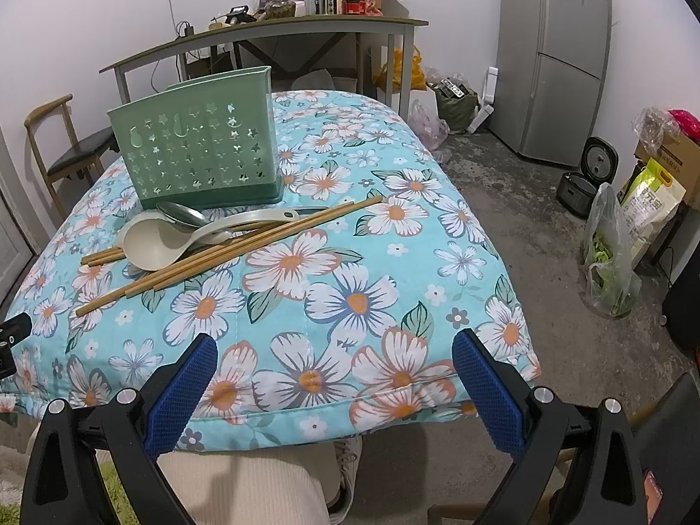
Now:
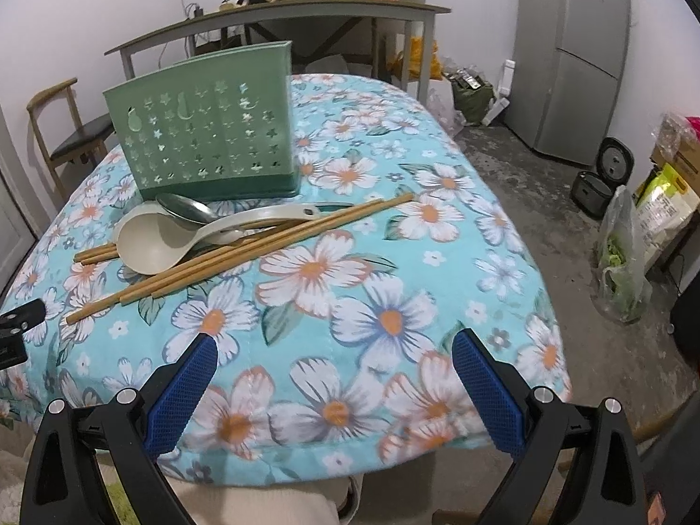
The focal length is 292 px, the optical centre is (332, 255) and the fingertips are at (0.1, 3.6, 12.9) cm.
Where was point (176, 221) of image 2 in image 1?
[175, 225]
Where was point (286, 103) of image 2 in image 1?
[267, 121]
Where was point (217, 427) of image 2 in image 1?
[208, 394]
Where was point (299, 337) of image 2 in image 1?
[279, 317]
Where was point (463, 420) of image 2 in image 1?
[428, 391]
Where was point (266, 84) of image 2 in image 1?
[249, 105]
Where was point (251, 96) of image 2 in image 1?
[237, 116]
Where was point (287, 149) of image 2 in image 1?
[270, 162]
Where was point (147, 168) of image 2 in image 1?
[147, 180]
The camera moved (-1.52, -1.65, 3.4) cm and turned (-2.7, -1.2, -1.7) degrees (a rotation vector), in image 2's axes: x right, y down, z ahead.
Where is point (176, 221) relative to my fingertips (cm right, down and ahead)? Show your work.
In image 1: (175, 225)
Lens distortion: noticeable, but triangulation still works here
With the camera's turn undone = (175, 225) rotated by (2.7, 1.2, 1.7) degrees = (183, 207)
Shift in y = 207 − 221 = -14 px
Pixels from centre = 207 − 255 = -48 px
Depth = (focal length × move down − pixels from centre × move ahead) / shift = (292 × (-1.65) − (-48) × 3.4) / (-14) = (-481.8 − (-163.2)) / (-14) = -318.6 / (-14) = 22.8 cm
Right of the camera ≈ -13.6 cm
Down from the camera ≈ -2.9 cm
From the fingertips = (right, down, depth) − fingertips = (-13.6, -2.9, 22.8) − (0.1, 3.6, 12.9) = (-13.7, -6.5, 9.9) cm
Between the fingers? no
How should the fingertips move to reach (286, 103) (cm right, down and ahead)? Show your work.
In image 1: (267, 121)
Lens distortion: too large to triangulate
Depth ≈ 21.7 cm
Right of the camera ≈ -3.8 cm
Down from the camera ≈ -12.6 cm
From the fingertips = (right, down, depth) − fingertips = (-3.8, -12.6, 21.7) − (0.1, 3.6, 12.9) = (-3.9, -16.2, 8.8) cm
Between the fingers? no
